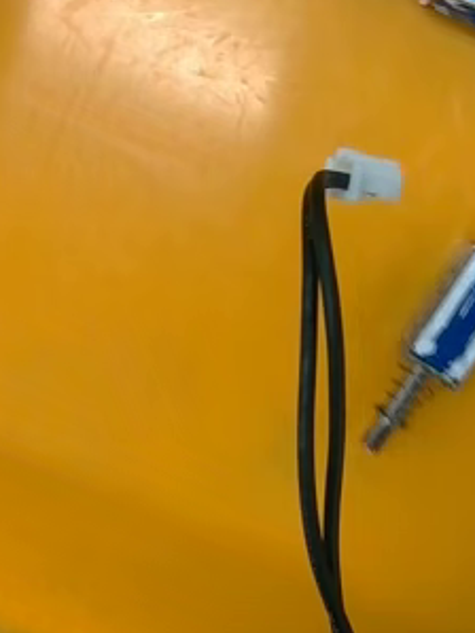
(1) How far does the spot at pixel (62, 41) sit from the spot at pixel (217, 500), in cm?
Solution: roughly 11.2 cm
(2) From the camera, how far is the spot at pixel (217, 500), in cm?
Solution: roughly 20.9 cm
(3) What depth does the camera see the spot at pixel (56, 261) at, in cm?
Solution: roughly 20.3 cm
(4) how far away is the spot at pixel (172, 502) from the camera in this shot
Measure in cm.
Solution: roughly 21.0 cm
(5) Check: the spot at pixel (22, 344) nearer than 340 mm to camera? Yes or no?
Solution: yes
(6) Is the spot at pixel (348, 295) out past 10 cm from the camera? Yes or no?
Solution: yes
